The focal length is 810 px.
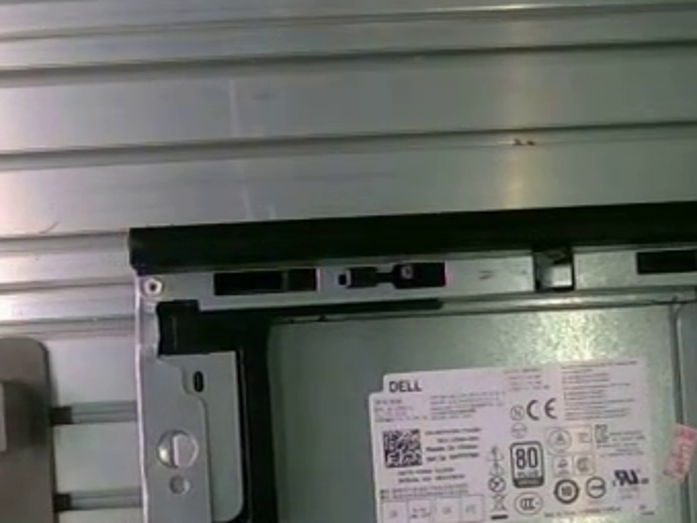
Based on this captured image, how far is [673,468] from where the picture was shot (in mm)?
231

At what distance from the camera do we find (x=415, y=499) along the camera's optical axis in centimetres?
21.8

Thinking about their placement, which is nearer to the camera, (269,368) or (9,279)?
(269,368)

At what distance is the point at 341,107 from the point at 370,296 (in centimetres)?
20.3

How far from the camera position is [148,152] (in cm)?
38.2

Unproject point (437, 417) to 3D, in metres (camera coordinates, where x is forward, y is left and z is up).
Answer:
(0.222, -0.024, -0.042)

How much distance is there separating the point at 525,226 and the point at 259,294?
7.1 cm

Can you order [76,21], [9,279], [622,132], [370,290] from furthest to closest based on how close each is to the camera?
[622,132] > [76,21] > [9,279] > [370,290]

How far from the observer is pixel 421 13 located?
1.360 ft

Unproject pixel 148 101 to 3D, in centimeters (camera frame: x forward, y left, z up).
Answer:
(38.6, 9.5, 7.6)

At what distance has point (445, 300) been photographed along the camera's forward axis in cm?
22.1

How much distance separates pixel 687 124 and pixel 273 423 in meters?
0.300

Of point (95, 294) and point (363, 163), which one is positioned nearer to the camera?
point (95, 294)

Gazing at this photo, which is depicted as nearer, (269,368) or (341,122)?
(269,368)

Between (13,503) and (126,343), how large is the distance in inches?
3.52

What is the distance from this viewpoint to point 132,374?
1.193 feet

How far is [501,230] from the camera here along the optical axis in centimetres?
22.1

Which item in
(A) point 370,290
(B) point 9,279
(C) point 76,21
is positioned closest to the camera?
(A) point 370,290

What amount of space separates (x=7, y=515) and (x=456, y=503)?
0.223 meters

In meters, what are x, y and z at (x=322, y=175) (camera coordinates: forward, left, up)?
(0.394, 0.013, 0.040)

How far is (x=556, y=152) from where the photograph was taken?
0.415 metres

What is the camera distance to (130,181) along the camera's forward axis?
378 mm

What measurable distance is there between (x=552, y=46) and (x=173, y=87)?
18.4 centimetres
